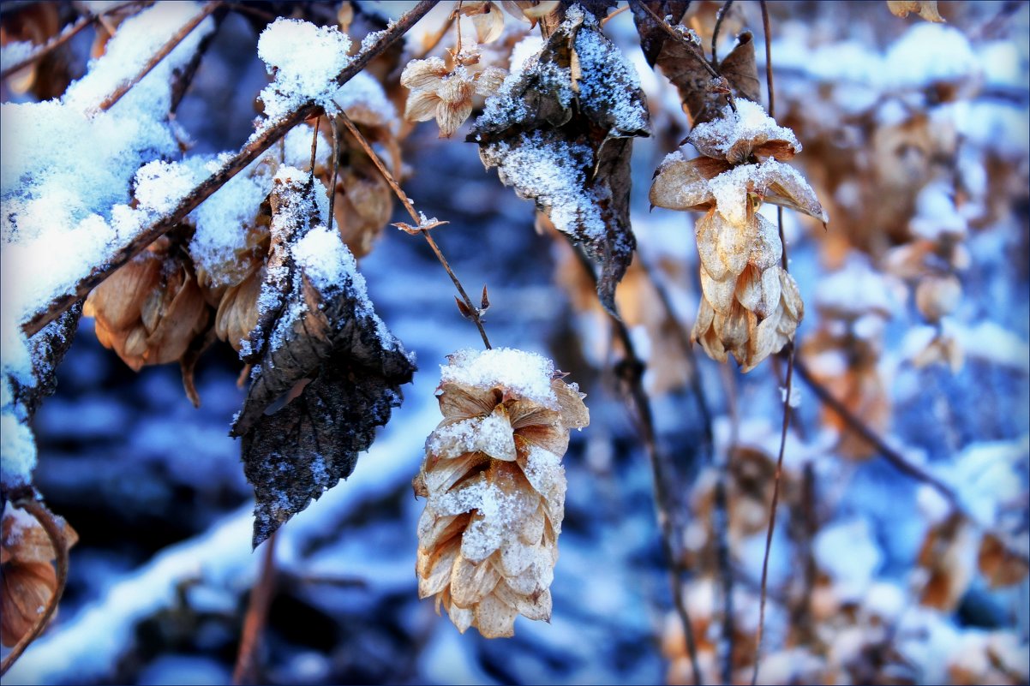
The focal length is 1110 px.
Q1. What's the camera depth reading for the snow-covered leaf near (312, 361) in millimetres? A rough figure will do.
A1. 159 millimeters.

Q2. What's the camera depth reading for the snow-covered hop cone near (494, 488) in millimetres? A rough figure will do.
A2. 157 millimeters.

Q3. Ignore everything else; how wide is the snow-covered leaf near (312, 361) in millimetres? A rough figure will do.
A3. 25 millimeters.

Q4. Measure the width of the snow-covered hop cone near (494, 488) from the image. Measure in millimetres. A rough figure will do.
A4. 22 millimeters.

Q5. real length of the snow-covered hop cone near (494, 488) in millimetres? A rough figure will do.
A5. 41 millimeters.

